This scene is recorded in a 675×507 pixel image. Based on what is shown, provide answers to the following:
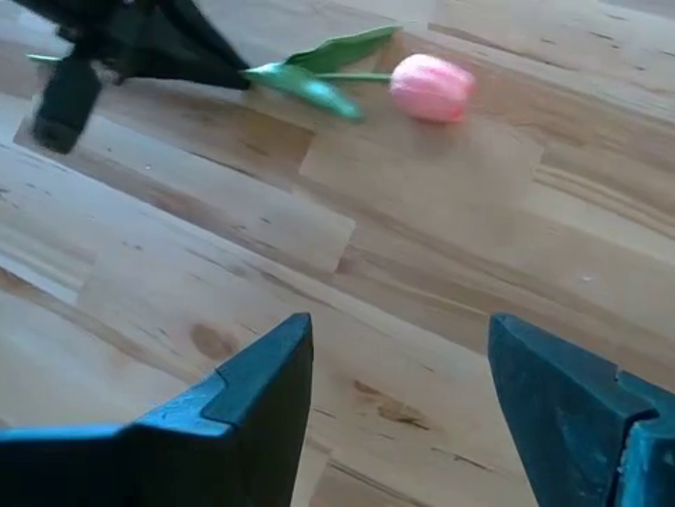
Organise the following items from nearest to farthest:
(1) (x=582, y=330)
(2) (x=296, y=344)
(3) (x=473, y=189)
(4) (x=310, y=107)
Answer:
(2) (x=296, y=344) → (1) (x=582, y=330) → (3) (x=473, y=189) → (4) (x=310, y=107)

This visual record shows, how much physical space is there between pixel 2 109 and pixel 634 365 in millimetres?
479

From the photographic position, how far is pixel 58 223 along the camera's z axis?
1.137 ft

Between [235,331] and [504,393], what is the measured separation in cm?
23.0

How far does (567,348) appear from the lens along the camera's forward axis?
0.270 feet

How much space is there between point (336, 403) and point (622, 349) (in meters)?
0.164

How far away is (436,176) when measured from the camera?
0.276 metres

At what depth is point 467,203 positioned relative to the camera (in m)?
0.269

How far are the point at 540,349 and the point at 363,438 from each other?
211 millimetres

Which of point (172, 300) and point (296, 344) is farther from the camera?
point (172, 300)

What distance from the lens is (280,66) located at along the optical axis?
309 mm

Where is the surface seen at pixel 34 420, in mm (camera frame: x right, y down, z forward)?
(-212, 117, 331)

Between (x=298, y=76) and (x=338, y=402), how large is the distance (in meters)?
0.211

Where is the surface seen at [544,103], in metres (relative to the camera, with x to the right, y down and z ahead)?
(0.124, -0.089, 0.264)

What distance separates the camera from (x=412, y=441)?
0.859 feet

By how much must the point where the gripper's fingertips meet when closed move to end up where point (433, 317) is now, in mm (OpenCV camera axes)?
(39, 19, 159)

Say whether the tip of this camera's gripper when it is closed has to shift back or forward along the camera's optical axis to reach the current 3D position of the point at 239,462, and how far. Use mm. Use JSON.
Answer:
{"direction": "back", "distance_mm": 50}

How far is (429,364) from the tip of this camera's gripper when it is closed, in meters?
0.167

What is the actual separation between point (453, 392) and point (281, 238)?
141 millimetres

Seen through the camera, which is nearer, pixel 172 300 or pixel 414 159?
pixel 414 159

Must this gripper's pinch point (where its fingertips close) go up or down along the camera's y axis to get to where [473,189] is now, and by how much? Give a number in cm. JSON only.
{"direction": "up", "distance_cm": 5.7}

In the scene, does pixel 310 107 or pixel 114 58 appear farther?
pixel 310 107

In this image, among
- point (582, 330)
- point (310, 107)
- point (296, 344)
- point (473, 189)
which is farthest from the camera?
point (310, 107)

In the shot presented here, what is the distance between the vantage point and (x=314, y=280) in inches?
11.39

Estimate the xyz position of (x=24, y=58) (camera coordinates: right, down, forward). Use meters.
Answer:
(-0.247, -0.154, 0.375)

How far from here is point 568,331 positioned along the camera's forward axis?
246 mm

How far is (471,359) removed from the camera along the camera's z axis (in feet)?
0.847
